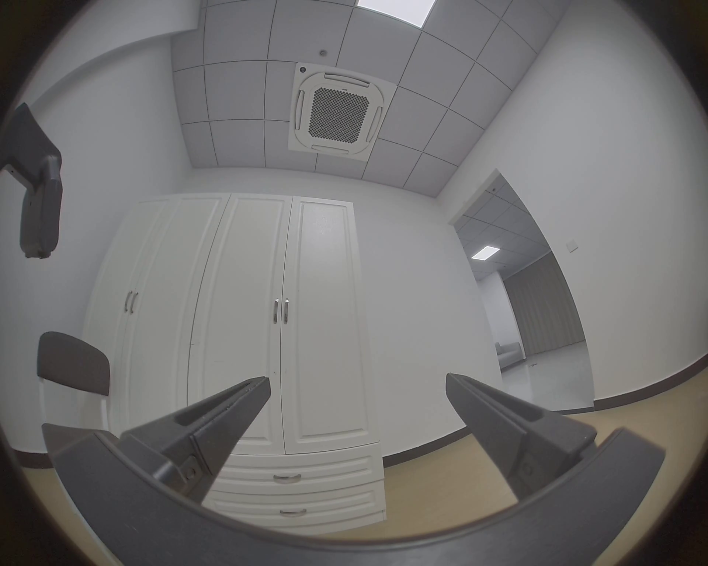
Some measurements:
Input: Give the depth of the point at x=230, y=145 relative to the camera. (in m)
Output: 1.599 metres
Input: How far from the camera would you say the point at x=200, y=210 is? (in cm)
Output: 89.9 centimetres
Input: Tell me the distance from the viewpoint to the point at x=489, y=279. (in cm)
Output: 539.0 centimetres
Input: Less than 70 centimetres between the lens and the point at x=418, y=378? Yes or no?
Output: No
